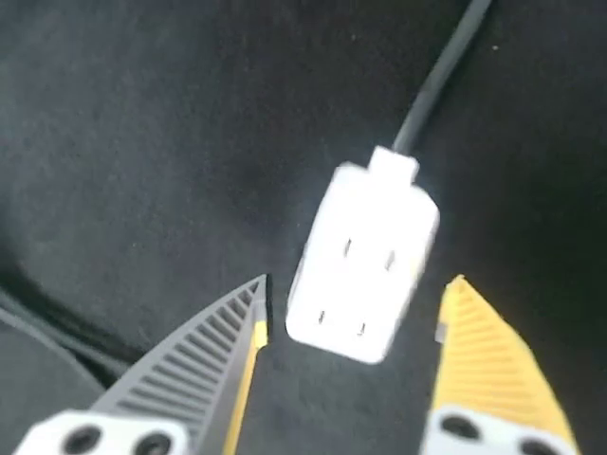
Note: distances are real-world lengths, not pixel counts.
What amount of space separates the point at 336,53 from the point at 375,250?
56 millimetres

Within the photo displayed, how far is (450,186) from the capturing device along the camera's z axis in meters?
0.13

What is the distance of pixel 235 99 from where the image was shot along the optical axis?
12.6 centimetres

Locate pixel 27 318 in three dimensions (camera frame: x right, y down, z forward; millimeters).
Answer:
(-94, 34, 154)

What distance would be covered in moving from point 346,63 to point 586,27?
0.06 metres

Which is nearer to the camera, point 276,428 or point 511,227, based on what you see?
point 511,227

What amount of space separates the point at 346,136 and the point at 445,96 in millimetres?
29

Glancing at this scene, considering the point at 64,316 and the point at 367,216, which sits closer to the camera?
the point at 367,216

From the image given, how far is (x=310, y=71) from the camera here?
122mm

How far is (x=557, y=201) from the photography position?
13.0 cm

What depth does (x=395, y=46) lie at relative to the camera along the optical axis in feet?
0.39

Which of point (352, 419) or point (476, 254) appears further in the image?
point (352, 419)

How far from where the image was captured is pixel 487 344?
93 mm

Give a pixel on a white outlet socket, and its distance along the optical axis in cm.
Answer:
(365, 261), 11.3 cm

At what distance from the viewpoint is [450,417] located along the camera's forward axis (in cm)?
7.2

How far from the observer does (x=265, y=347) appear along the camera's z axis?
0.501 feet

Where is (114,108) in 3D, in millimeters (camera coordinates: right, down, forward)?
(-53, -34, 128)

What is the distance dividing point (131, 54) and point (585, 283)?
155 mm
